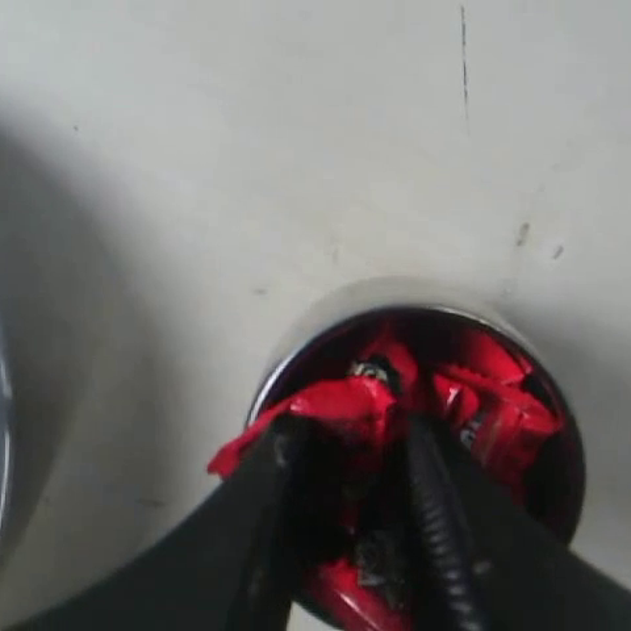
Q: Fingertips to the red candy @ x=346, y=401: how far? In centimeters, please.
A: I'd put it at 1.2 centimeters.
